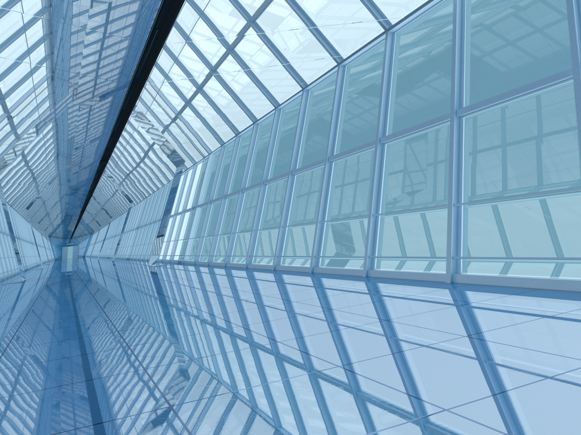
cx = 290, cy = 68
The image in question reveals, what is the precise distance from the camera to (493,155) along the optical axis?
48691mm

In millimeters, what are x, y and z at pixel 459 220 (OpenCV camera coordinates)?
(2260, 2039, 6433)

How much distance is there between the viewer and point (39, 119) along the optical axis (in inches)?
446

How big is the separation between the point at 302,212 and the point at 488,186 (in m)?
23.5

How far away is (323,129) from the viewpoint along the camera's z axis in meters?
39.2

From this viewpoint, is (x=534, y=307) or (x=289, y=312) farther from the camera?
(x=289, y=312)

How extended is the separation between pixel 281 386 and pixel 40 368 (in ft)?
7.15

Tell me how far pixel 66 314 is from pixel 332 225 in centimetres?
2941

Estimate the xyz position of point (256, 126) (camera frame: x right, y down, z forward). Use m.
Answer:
(-1.17, 2.00, 16.59)

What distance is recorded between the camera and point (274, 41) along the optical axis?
836cm

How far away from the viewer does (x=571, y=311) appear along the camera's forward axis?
378 centimetres

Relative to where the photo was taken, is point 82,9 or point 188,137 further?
point 188,137

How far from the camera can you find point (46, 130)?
12.3m

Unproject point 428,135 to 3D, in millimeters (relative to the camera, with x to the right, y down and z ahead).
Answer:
(13227, 6454, 46180)

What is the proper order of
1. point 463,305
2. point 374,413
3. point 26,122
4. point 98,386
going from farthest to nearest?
1. point 26,122
2. point 463,305
3. point 98,386
4. point 374,413

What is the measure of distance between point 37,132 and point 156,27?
7.91m

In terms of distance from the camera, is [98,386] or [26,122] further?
[26,122]

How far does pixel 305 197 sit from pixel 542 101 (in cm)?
3277

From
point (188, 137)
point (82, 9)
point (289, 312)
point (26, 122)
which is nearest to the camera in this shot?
point (289, 312)

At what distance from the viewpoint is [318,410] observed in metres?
2.25

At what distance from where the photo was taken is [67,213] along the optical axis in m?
36.5

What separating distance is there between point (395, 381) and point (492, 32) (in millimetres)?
56218

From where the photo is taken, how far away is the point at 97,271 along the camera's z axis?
20.2 meters
